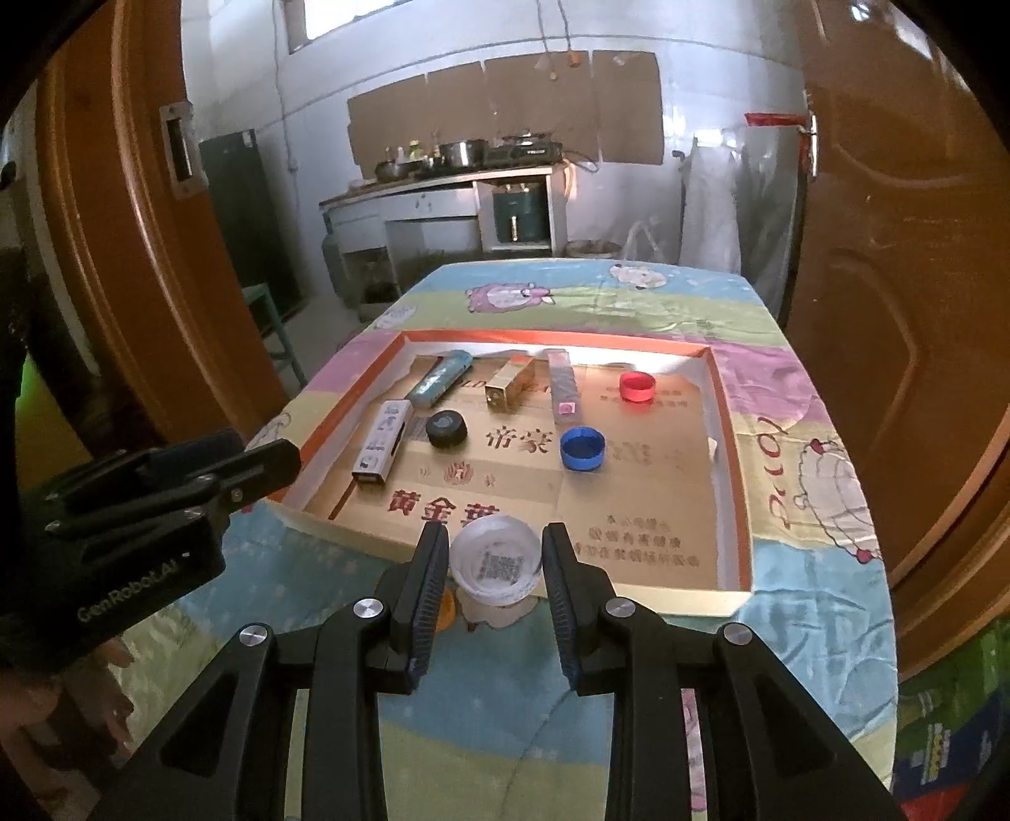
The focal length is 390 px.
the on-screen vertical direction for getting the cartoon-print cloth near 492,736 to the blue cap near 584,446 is up
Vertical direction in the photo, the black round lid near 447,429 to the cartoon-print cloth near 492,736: down.
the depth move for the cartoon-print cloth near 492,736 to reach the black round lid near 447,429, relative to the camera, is farther
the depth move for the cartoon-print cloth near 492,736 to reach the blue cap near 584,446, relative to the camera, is farther
